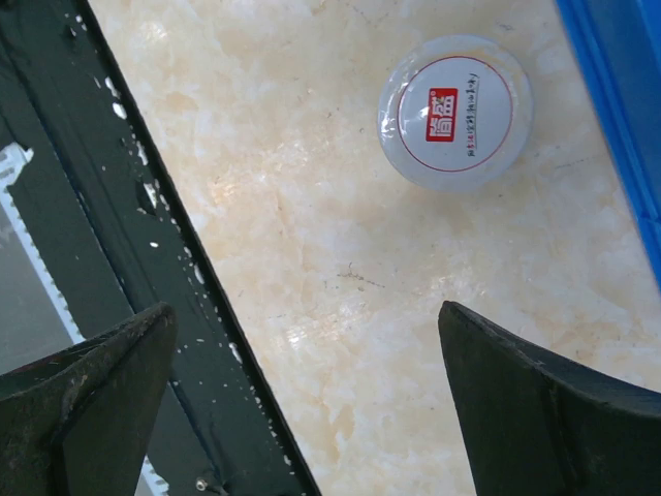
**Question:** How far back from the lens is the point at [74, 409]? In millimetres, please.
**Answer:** 85 millimetres, roughly.

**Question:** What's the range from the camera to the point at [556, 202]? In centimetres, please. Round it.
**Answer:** Around 27 centimetres.

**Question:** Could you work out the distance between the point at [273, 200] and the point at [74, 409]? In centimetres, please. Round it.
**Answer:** Approximately 22 centimetres.

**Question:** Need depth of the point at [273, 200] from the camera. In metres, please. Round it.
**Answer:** Around 0.30 metres.

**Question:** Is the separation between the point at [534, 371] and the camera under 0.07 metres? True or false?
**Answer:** false

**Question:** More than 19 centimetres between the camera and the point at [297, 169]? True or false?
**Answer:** true

